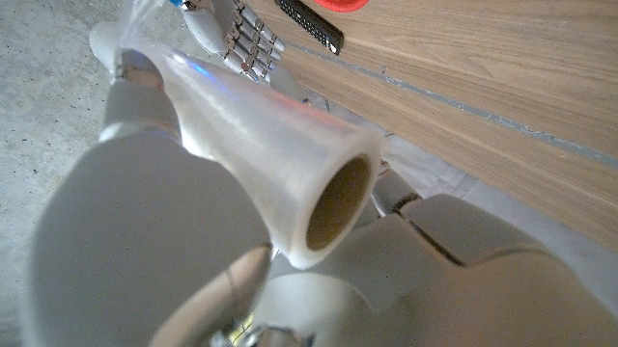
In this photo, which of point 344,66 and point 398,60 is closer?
point 398,60

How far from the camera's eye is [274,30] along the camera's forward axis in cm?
60.6

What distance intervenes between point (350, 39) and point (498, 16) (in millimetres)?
237

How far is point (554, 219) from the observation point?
44.1 centimetres

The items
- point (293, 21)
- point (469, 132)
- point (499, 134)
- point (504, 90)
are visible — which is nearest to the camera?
point (504, 90)

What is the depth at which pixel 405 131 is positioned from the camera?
58.2 centimetres

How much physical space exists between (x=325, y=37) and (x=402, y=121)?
0.896ft

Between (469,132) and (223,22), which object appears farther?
(469,132)

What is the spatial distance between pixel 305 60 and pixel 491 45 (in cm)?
48.9

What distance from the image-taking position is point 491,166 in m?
0.434

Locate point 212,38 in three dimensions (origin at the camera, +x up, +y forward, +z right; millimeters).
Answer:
(189, 313, -133)

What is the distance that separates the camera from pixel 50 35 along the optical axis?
1.738 feet

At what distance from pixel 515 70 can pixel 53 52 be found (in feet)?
3.085

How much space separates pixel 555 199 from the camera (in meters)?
0.384

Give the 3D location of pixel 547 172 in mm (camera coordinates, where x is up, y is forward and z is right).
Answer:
(10, 340, 384)

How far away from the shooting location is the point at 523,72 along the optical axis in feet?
0.763

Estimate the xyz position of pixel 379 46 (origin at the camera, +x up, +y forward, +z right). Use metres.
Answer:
(0.203, 0.359, 0.125)

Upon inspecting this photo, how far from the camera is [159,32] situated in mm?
656

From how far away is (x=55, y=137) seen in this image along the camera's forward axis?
2.056ft

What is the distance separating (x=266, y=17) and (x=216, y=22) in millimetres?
317

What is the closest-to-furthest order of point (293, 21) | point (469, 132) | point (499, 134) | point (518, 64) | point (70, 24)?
point (518, 64) < point (499, 134) < point (469, 132) < point (293, 21) < point (70, 24)

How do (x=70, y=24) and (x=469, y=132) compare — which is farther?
(x=70, y=24)

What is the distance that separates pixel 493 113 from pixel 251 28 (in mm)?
410
